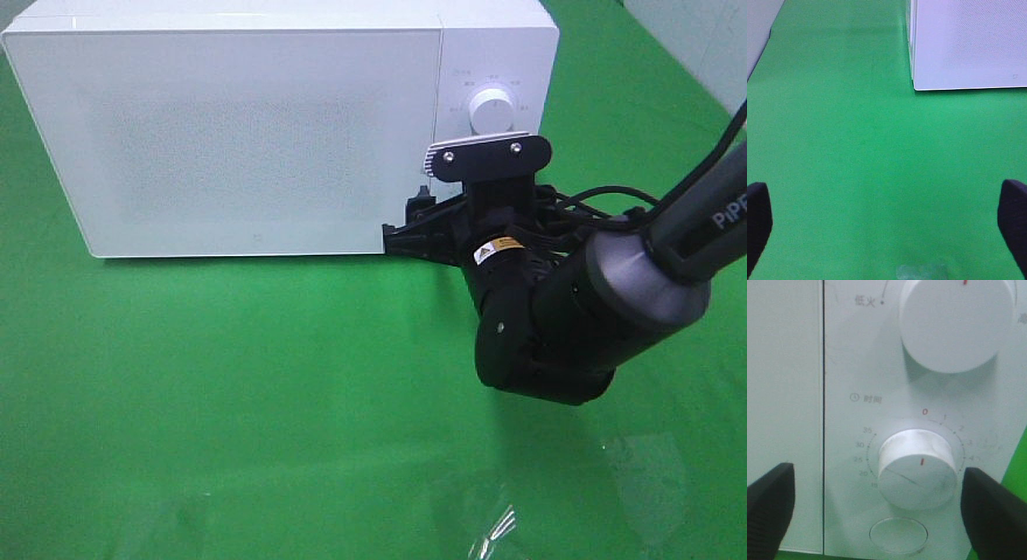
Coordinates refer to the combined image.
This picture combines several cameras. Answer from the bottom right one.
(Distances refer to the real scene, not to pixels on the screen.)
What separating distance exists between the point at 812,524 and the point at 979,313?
150 mm

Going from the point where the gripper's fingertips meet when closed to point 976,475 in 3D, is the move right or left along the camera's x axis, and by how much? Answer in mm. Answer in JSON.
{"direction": "right", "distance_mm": 37}

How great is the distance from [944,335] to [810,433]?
81 millimetres

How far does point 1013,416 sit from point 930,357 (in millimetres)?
56

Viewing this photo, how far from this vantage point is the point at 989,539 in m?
0.10

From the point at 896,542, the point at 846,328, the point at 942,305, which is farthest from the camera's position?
the point at 896,542

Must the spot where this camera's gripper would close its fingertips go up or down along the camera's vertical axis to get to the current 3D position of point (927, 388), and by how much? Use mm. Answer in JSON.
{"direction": "up", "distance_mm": 41}

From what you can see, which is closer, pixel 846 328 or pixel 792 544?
pixel 846 328

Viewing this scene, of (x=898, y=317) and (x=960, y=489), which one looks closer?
(x=898, y=317)

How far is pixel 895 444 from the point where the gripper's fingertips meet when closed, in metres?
0.02

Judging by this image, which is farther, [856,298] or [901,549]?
[901,549]

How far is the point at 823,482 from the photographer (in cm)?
16.2

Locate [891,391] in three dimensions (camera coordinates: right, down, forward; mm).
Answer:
(2, -13, 129)

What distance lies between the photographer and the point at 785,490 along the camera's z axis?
0.10 meters

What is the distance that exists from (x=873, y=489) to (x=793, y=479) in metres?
0.06

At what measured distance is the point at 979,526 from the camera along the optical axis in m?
0.11

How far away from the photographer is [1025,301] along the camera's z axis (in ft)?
0.35

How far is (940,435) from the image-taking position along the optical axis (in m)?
0.14

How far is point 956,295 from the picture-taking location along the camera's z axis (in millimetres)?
92

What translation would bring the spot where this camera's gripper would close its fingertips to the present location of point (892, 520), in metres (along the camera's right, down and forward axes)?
(0.005, 0.032, 0.052)

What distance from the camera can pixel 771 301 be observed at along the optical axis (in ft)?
0.36

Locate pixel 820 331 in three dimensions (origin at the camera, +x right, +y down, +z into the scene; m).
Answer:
(-0.027, -0.035, 0.115)

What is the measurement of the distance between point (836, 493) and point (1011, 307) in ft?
0.41

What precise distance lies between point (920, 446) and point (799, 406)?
5.8 cm

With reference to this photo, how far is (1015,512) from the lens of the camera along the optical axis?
3.58 inches

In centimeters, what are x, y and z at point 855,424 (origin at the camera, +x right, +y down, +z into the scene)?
(-1.5, 0.2, 13.9)

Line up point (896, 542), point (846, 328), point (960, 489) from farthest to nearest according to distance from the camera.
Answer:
point (896, 542)
point (960, 489)
point (846, 328)
